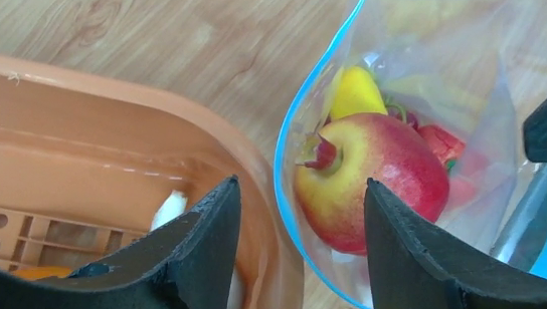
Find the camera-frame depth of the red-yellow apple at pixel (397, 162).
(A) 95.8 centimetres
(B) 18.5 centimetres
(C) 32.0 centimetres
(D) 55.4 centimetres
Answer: B
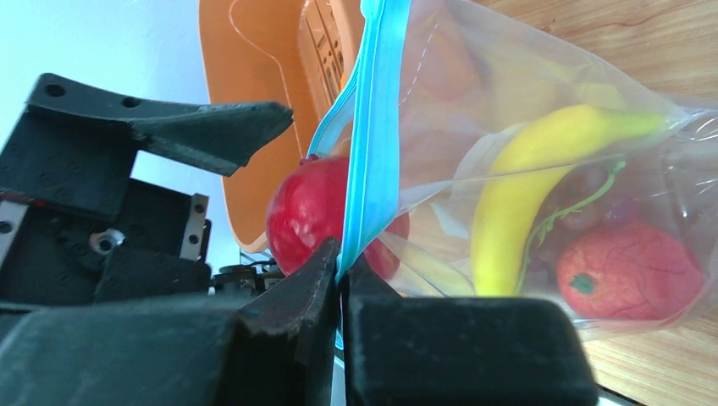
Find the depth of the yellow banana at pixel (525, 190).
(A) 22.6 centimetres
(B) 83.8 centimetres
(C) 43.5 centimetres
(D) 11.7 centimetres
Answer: A
